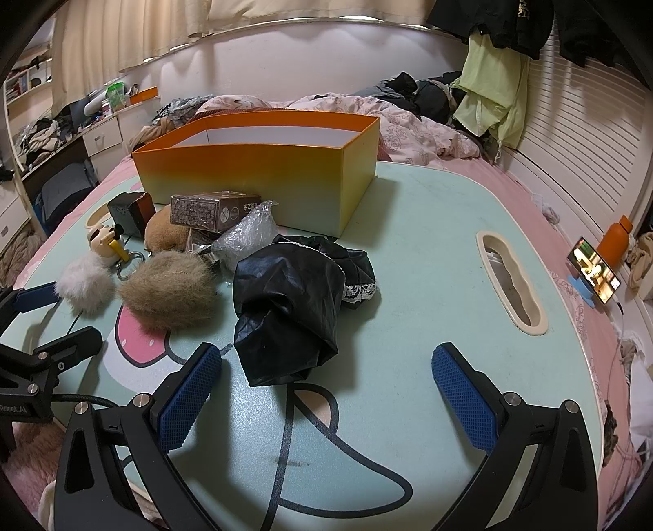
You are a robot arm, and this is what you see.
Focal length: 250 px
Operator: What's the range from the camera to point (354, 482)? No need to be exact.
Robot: 7 cm
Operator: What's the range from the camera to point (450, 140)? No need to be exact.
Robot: 71 cm
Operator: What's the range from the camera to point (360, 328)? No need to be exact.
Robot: 13 cm
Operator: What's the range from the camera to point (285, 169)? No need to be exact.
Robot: 15 cm
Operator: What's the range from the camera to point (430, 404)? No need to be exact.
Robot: 10 cm
